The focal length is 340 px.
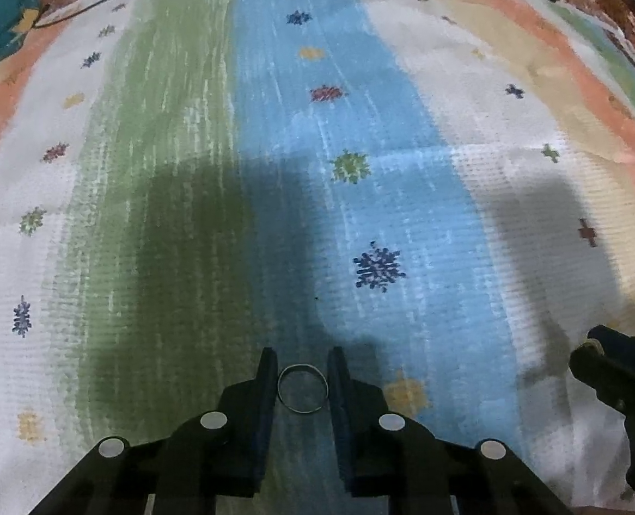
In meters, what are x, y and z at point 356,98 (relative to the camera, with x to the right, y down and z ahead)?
(0.025, -0.098, 0.190)

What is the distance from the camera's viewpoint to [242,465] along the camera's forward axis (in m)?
0.062

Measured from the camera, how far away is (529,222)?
0.159m

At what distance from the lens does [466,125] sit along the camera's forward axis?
0.604 feet

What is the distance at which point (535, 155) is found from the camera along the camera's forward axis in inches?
7.01

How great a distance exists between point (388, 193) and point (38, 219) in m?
0.202

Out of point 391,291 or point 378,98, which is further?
point 378,98

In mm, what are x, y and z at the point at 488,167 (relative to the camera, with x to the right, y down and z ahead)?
(99, -53, 172)

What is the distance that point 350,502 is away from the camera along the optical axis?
0.109 metres

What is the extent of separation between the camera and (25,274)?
0.134 meters

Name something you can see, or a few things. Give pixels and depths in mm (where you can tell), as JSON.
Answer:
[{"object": "striped bedspread", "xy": [240, 148], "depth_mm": 173}, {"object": "plain silver ring", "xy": [303, 389]}]

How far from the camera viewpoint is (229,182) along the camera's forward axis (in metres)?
0.165

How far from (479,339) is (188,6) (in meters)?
0.365

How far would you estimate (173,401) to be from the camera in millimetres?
120

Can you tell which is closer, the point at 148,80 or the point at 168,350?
the point at 168,350

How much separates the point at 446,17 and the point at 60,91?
362 mm

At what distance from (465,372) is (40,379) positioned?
0.203 meters

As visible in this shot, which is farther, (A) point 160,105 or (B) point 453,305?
(A) point 160,105
